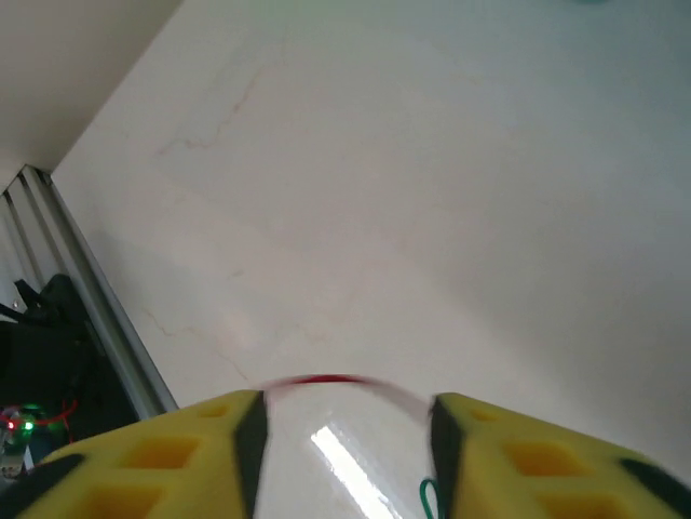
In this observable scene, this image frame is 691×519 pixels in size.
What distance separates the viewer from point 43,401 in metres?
0.317

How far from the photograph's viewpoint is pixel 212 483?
0.064 metres

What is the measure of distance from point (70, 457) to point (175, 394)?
0.854ft

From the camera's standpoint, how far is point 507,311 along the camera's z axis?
8.63 inches

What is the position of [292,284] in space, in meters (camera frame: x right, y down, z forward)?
(-0.034, 0.017, 0.285)

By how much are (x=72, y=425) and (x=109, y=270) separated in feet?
0.428

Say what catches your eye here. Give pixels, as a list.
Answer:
- red wire (324,381)

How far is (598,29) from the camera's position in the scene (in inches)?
9.59

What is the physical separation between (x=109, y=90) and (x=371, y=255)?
0.460m

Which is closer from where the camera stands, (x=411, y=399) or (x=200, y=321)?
(x=411, y=399)

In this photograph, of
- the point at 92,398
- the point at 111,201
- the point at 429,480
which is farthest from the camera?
the point at 111,201

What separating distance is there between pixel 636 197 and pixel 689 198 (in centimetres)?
2.1

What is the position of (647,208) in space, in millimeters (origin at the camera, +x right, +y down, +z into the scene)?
(148, -25, 205)

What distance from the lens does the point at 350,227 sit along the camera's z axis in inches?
10.98

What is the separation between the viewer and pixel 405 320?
243 mm

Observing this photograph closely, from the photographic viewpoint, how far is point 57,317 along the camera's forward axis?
14.62 inches

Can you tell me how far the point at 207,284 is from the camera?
0.321m

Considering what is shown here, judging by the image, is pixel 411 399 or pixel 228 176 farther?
pixel 228 176
